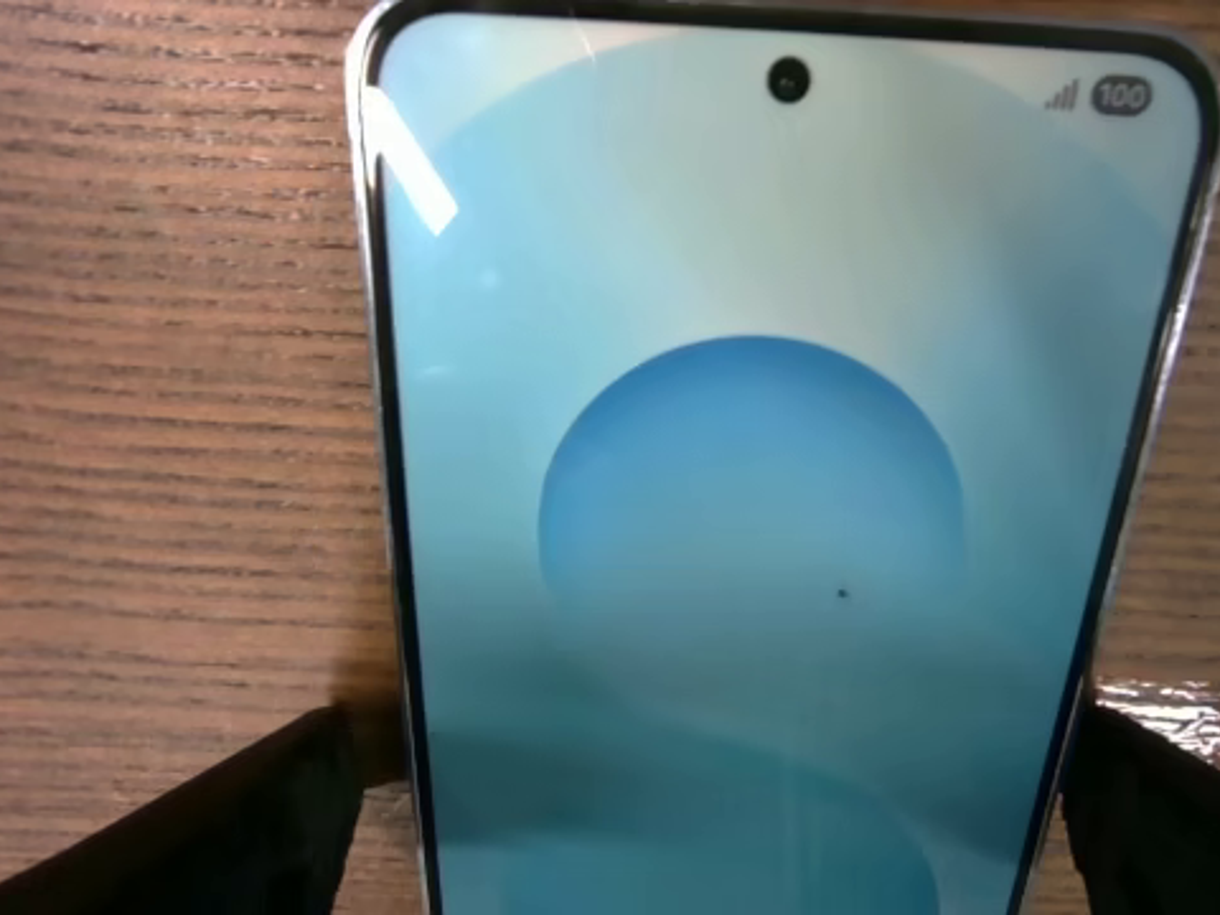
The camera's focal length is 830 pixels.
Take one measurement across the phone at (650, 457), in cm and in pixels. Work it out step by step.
Physical size ≈ 7.0 cm
Edge pixels: (385, 457), (1139, 457)
Size in the image = 1139 - 385 = 754 px
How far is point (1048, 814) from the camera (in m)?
0.09
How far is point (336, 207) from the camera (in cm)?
7.7
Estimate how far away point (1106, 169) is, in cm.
6.8
